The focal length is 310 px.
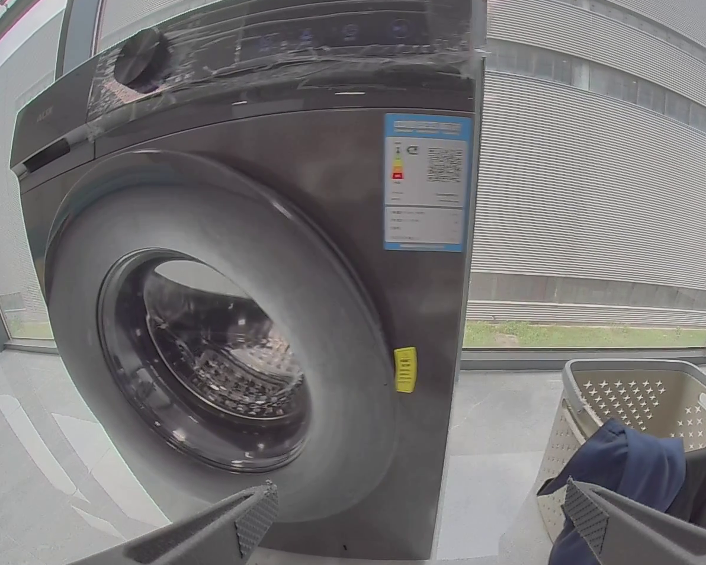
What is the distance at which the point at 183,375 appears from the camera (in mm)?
450

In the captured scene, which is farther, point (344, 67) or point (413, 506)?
point (413, 506)

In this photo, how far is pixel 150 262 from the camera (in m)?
0.315

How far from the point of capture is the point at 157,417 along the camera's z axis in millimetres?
390

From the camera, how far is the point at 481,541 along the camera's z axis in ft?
1.492

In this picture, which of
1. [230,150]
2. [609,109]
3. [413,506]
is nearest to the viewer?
[230,150]

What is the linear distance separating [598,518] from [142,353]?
513mm

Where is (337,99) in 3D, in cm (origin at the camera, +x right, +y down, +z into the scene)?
(-1.6, -14.1, 22.7)

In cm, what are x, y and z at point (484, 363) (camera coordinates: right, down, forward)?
(48.3, 29.6, 105.0)

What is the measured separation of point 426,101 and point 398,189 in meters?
0.072

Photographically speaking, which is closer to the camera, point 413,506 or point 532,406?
point 413,506

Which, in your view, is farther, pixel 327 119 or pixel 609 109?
pixel 609 109

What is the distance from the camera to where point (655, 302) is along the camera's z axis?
931 millimetres

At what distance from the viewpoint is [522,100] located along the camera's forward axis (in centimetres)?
84.1

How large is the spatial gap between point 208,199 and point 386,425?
0.779 ft

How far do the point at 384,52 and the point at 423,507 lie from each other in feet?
1.732

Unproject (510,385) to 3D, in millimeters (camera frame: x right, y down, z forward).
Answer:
(550, 357, 950)

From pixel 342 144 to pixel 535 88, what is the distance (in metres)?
0.976

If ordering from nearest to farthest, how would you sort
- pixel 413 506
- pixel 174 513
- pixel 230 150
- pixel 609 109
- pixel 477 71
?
pixel 477 71 < pixel 230 150 < pixel 413 506 < pixel 174 513 < pixel 609 109

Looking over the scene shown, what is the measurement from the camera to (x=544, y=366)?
1.013 m

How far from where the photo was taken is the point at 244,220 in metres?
0.230

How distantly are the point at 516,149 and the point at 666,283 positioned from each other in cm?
89.7

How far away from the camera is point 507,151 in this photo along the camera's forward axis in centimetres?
89.9
